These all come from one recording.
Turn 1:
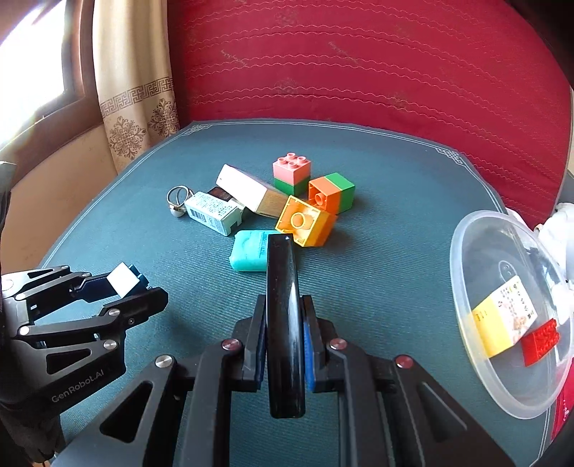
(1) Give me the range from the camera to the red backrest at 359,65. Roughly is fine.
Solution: 416 millimeters
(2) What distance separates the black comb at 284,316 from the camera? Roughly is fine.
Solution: 97 millimeters
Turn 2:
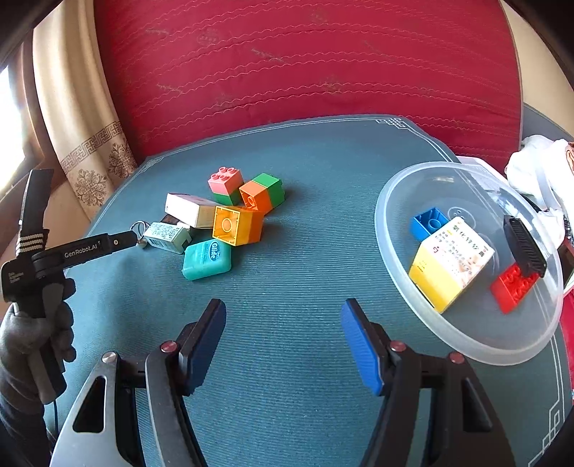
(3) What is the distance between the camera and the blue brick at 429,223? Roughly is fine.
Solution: 166 millimeters
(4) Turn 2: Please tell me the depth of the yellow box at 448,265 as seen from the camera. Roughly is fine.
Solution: 113 millimeters
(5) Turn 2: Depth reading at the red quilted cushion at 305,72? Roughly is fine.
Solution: 471 millimeters
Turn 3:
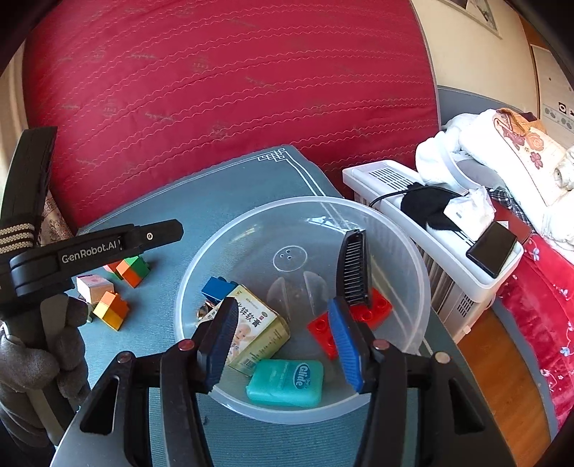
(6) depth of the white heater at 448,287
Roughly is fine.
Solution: 364 millimeters
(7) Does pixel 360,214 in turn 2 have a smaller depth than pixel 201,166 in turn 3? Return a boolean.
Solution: true
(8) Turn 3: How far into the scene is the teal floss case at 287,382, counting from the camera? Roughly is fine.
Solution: 126 millimeters
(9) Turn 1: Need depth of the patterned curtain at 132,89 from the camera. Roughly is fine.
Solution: 399 millimeters
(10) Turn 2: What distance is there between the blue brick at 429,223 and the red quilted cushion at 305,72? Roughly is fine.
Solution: 556 millimeters
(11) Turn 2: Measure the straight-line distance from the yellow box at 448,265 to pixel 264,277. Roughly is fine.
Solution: 149 millimeters
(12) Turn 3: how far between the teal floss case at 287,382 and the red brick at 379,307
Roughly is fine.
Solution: 88 millimeters
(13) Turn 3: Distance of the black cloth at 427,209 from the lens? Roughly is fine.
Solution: 389 millimeters
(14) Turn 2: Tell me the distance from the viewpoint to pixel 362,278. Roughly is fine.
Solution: 175 millimeters
